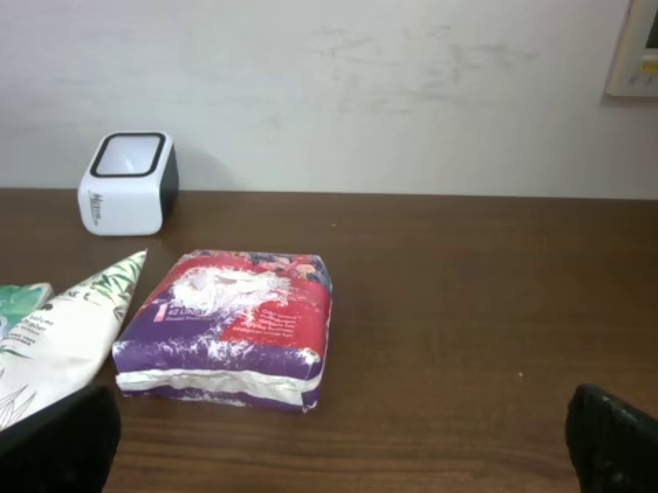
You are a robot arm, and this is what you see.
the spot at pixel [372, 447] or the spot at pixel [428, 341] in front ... The spot at pixel [372, 447]
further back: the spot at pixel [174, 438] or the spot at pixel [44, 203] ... The spot at pixel [44, 203]
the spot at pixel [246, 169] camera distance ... 24.6 inches
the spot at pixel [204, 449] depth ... 10.9 inches
